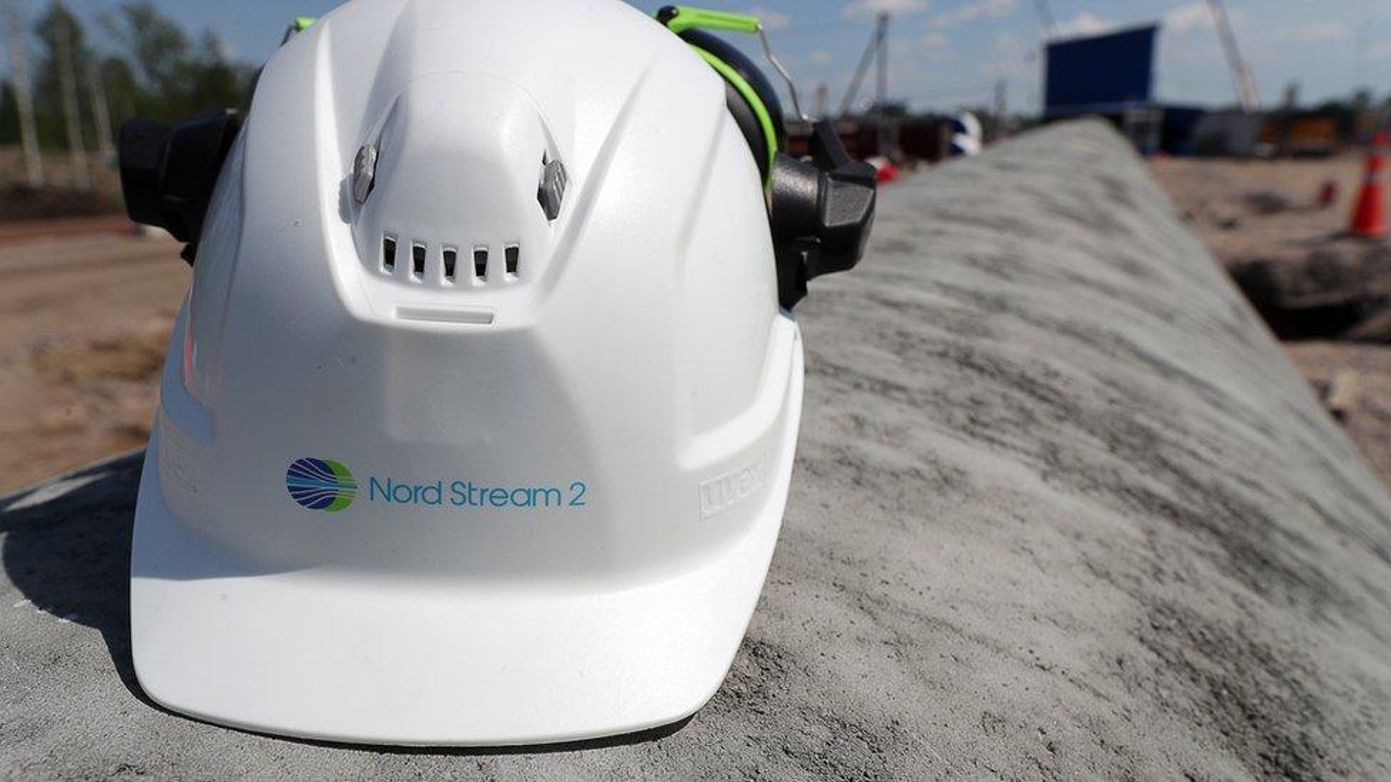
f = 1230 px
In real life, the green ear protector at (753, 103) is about 11.5 in long.
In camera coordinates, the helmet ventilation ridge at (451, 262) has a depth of 14.9 in.
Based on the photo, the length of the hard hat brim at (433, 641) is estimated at 7.5 in.
